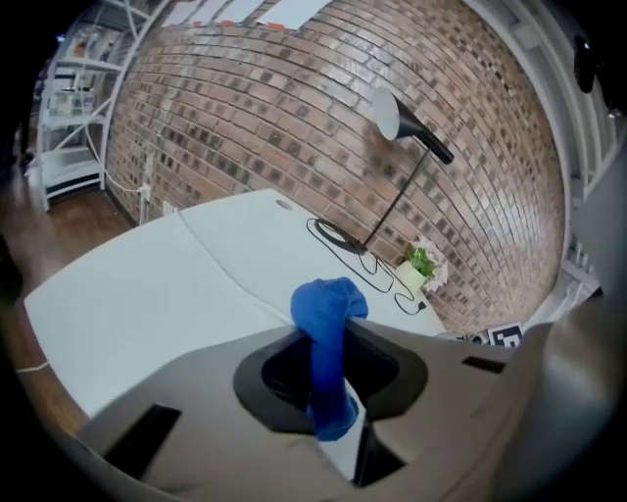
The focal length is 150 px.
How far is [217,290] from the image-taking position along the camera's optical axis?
0.419 ft

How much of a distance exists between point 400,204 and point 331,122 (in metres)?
0.385

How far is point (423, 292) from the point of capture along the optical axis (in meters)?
0.696

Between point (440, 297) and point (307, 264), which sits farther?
point (440, 297)

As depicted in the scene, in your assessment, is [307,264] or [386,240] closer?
[307,264]

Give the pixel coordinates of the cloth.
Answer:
(328, 315)

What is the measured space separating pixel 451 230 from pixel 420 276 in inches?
11.03

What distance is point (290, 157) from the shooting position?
466 millimetres

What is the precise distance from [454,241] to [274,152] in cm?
85.4

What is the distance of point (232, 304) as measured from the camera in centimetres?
12.7

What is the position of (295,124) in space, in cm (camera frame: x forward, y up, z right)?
(41.6, 41.1, -10.5)

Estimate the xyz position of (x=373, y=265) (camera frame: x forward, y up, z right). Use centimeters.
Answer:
(49.5, -7.2, 16.5)

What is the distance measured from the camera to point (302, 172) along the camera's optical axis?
1.597 ft

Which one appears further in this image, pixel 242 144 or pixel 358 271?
pixel 242 144

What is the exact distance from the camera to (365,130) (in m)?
0.419

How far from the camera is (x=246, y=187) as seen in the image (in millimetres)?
511

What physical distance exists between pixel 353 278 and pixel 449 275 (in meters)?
0.681

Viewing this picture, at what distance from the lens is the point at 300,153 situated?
0.460 metres
